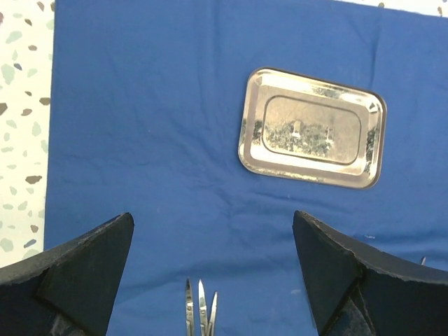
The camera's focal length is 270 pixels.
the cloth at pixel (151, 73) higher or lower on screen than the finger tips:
Higher
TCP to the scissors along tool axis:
0.014 metres
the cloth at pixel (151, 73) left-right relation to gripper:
Left
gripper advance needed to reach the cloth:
0.286 metres
